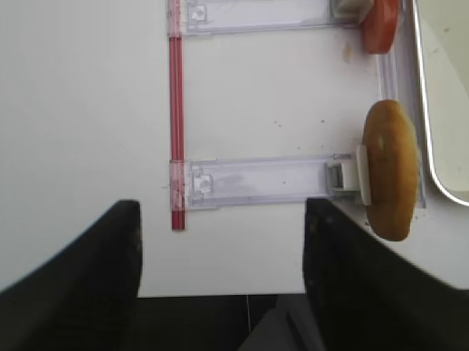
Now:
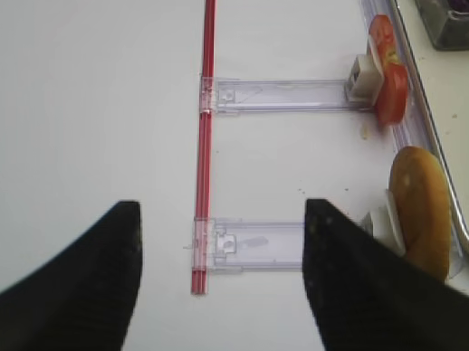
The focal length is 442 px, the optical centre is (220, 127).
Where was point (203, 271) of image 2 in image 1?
[182, 211]
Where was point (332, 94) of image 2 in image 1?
[316, 7]
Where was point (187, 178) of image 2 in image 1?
[160, 115]
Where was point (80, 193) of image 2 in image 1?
[51, 135]
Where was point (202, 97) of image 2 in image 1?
[169, 17]
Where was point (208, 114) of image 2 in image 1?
[178, 38]
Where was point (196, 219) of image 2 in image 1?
[173, 161]
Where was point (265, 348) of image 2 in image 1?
[241, 276]
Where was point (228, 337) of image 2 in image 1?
[208, 268]
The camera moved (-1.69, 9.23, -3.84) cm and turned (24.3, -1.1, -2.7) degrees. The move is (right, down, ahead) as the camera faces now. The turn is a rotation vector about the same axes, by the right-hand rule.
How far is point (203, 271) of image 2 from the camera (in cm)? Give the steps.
In image 1: (182, 211)
Lens distortion: small
Corrected for the turn = (182, 211) rotated by (-24.3, 1.1, 2.7) degrees = (174, 434)
Parallax in y = 434 - 271 = 163 px
Pixels from centre = 434 - 127 = 307 px
Depth = (focal length · move down - pixels from centre · move ahead) / parallax = (442 · 9.23 - 307 · (-3.84)) / 163 = (4079.66 - (-1178.88)) / 163 = 5258.54 / 163 = 32.3 cm
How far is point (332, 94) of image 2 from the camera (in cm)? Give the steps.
In image 1: (316, 7)
Lens distortion: small
Corrected for the turn = (316, 7) rotated by (-24.3, 1.1, 2.7) degrees = (324, 203)
Parallax in y = 203 - 94 = 109 px
Pixels from centre = 203 - 127 = 76 px
Depth = (focal length · move down - pixels from centre · move ahead) / parallax = (442 · 9.23 - 76 · (-3.84)) / 109 = (4079.66 - (-291.84)) / 109 = 4371.5 / 109 = 40.1 cm
